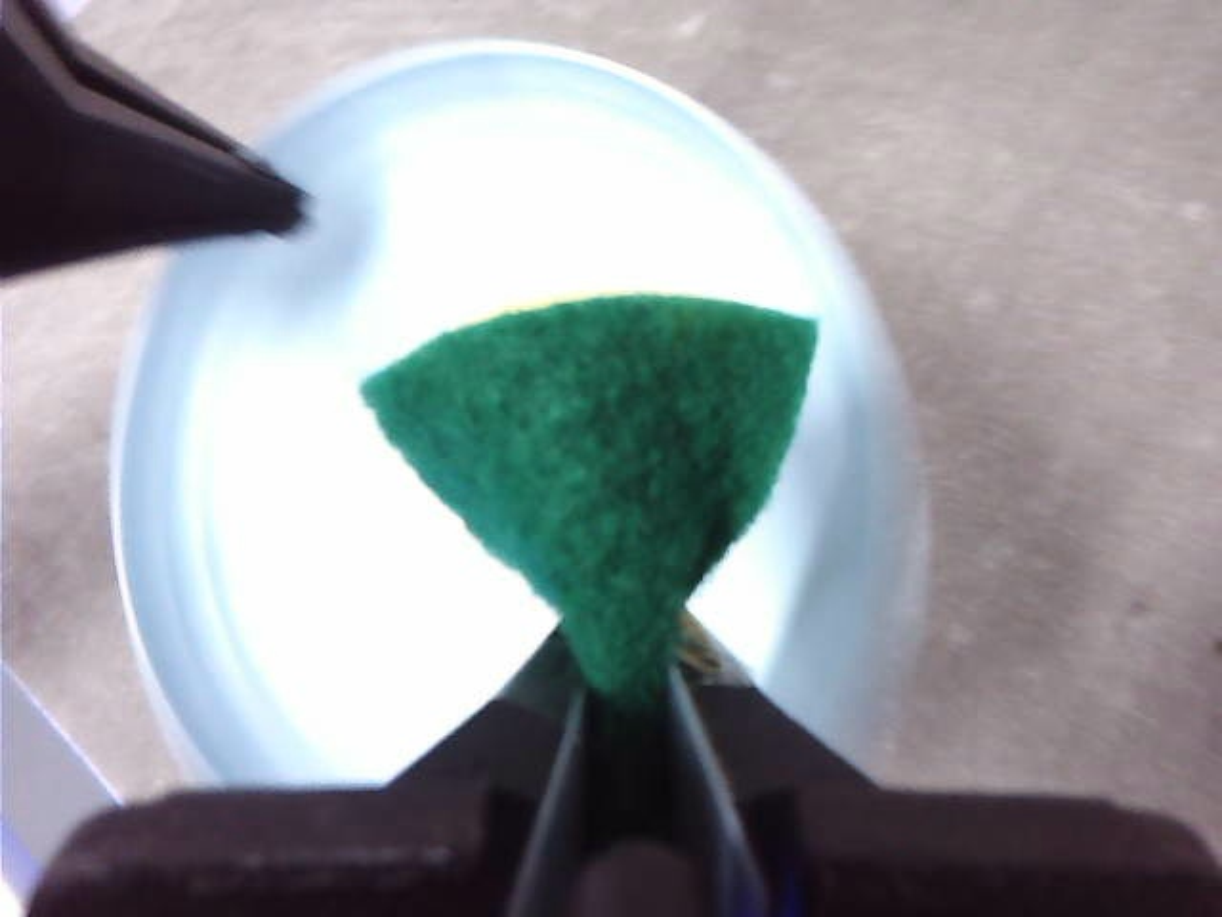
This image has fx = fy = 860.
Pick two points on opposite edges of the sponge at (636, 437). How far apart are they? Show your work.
Actual size ≈ 5.0 cm
Opposite edges: (495, 554), (786, 315)
Size in pixels = √((786 - 495)² + (554 - 315)²) = 377 px
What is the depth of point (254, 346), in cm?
25.5
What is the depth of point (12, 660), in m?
0.376
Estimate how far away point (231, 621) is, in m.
0.284
